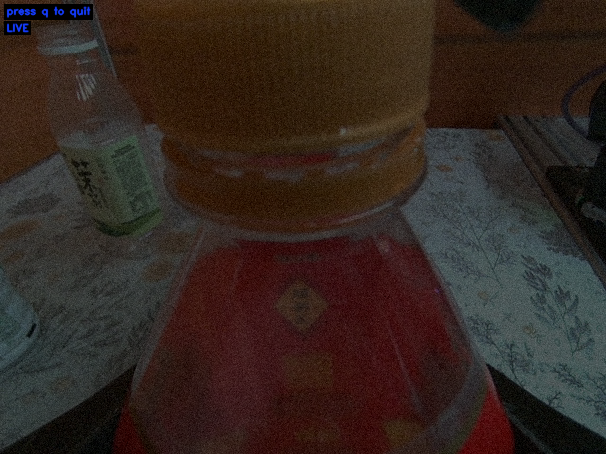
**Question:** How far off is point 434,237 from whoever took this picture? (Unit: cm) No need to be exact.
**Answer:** About 36 cm.

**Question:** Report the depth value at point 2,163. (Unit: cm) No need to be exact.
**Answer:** About 56 cm.

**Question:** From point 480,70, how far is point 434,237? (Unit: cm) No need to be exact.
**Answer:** About 38 cm.

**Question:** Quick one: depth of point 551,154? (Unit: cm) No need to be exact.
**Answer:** About 49 cm.

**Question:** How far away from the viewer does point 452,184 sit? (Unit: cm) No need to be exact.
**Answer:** About 44 cm.

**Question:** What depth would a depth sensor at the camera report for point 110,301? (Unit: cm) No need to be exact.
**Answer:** About 31 cm.

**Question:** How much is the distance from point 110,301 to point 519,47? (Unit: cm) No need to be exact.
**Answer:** About 65 cm.

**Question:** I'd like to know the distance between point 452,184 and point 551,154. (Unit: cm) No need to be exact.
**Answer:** About 17 cm.

